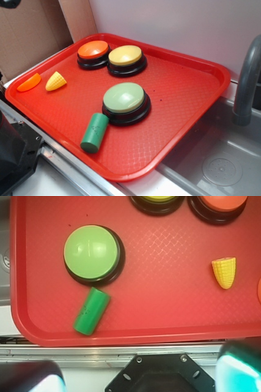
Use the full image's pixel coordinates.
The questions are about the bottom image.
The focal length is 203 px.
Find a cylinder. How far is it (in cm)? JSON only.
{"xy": [91, 311], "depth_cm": 26.9}
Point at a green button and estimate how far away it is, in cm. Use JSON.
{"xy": [93, 252], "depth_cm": 26.5}
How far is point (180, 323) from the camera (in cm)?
29.6
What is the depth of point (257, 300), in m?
0.30
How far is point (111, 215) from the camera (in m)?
0.30
